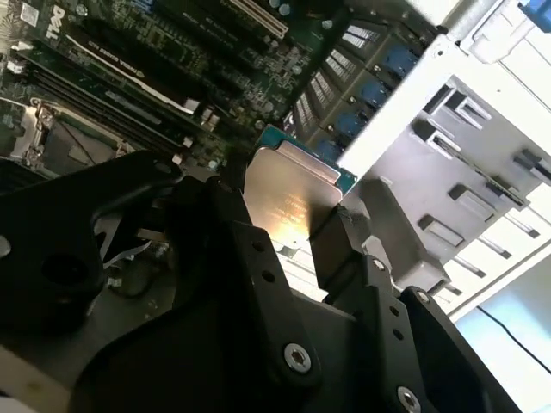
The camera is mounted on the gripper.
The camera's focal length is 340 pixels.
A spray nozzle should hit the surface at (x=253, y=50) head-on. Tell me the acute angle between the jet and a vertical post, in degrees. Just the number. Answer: 7
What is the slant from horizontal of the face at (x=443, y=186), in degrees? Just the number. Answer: 0
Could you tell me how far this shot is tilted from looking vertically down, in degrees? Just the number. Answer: 33
